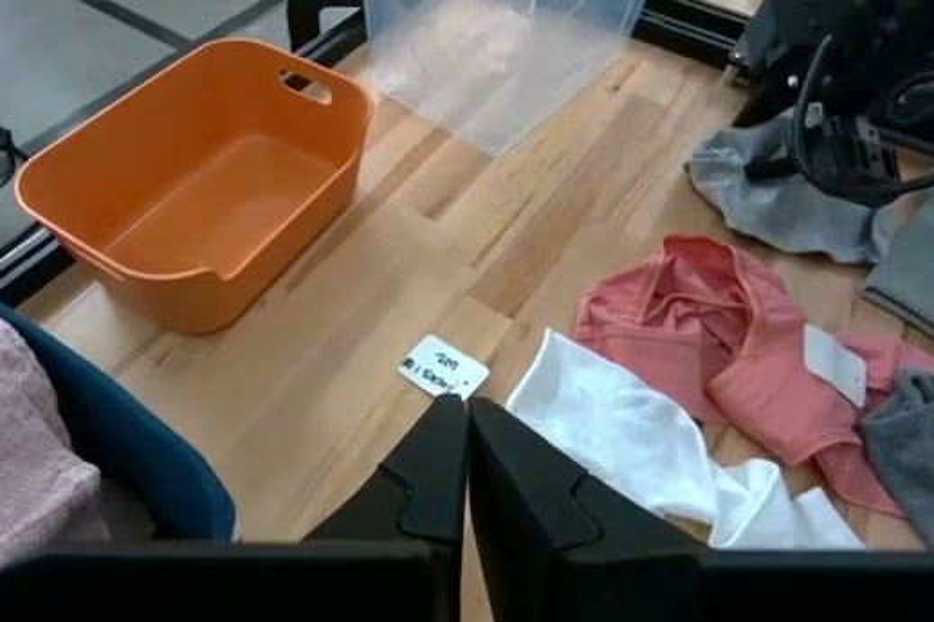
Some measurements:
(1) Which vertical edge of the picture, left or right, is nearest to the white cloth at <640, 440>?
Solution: Right.
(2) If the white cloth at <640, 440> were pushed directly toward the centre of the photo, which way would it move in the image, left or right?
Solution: Left.
